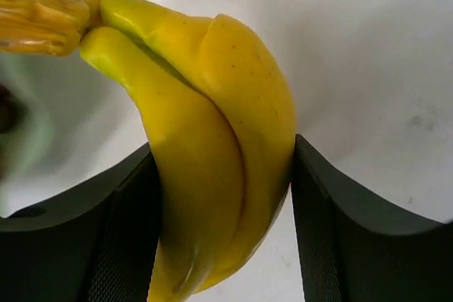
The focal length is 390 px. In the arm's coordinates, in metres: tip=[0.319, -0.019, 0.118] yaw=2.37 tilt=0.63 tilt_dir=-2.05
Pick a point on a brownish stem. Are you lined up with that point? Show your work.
Brownish stem: pixel (38, 14)
Going straight down, the gripper lands at: (229, 141)
Error right in the picture: about -0.047 m
Error up in the picture: about 0.050 m
Picture right, in the arm's axes = (cos(yaw), sin(yaw)) = (cos(2.37), sin(2.37)) = (-0.717, 0.697)
Picture up, in the arm's axes = (-sin(yaw), cos(yaw)) = (-0.697, -0.717)
Move = error right * picture right + error up * picture up = -0.047 * (-0.717, 0.697) + 0.050 * (-0.697, -0.717) = (-0.001, -0.069) m
Target = tip + move = (0.319, -0.019) + (-0.001, -0.069) = (0.318, -0.088) m
Length of the move = sqrt((-0.001)^2 + (-0.069)^2) = 0.069 m
Lined up (within 0.02 m)? 0.069 >= 0.02, so no
